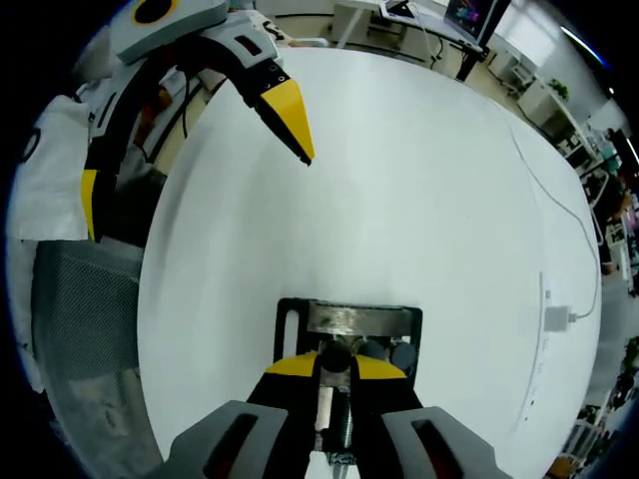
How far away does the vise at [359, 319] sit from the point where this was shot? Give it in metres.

0.145 m.

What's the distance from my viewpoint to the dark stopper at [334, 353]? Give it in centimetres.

11.6 cm.

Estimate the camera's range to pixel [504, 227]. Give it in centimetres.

22.4 cm.

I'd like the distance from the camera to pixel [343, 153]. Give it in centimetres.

22.3 cm.

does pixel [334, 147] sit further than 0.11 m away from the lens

Yes.

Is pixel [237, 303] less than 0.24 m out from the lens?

Yes.

